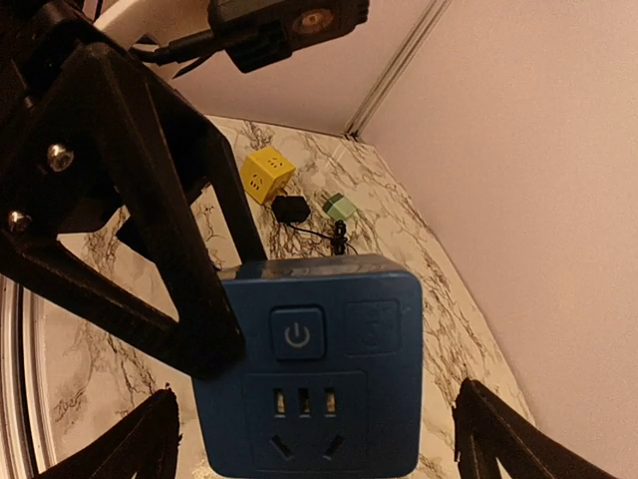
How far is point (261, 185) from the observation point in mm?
503

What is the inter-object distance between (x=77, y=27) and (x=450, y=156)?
73.3cm

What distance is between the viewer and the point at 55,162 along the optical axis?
0.208 feet

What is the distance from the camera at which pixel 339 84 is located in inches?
30.95

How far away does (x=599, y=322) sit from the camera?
431 millimetres

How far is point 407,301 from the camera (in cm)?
7.5

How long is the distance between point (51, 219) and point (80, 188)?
1.2 centimetres

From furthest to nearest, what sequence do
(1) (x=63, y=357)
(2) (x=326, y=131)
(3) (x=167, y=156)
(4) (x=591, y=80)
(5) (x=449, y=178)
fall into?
(2) (x=326, y=131), (5) (x=449, y=178), (4) (x=591, y=80), (1) (x=63, y=357), (3) (x=167, y=156)

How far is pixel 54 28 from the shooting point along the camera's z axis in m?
0.06

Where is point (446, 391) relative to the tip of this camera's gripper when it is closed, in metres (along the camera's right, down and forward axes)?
(0.201, 0.179, 0.358)

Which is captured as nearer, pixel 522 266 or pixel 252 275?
pixel 252 275

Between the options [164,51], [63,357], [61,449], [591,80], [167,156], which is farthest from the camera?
[591,80]

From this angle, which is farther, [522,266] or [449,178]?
[449,178]

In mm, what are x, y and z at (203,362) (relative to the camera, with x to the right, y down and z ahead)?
(-25, 30, 75)

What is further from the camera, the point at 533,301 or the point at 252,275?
the point at 533,301

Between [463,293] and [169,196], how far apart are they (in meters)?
0.67

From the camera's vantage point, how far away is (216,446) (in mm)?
80

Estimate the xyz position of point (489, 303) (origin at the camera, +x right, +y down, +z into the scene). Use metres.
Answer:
(0.356, 0.133, 0.613)

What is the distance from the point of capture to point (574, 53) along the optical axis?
1.455ft

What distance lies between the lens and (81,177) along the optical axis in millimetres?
73

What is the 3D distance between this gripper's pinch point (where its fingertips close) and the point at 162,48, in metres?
0.13

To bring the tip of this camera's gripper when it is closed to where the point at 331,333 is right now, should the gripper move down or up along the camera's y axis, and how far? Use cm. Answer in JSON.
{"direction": "up", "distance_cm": 3.0}

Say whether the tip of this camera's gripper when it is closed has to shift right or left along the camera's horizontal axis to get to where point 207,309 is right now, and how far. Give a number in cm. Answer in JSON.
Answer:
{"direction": "left", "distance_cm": 2.4}

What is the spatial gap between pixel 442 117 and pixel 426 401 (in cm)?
58.3

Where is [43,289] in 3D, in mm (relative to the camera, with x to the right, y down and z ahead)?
(-68, 13, 68)

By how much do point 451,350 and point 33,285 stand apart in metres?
0.57

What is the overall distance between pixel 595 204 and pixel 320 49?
2.079 feet
